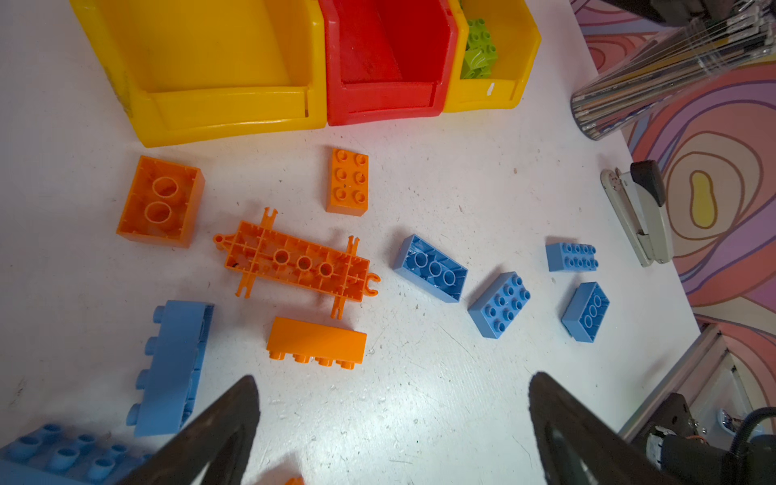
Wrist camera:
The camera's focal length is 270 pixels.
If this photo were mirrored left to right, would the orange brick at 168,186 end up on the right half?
yes
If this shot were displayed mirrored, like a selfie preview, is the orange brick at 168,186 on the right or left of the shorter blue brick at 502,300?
right
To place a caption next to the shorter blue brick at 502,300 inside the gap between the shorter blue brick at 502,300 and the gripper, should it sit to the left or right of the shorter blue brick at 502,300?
left
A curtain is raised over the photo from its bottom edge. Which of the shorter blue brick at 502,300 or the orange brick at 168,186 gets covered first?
the shorter blue brick
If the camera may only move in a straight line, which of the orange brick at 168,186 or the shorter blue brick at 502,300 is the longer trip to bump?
the shorter blue brick
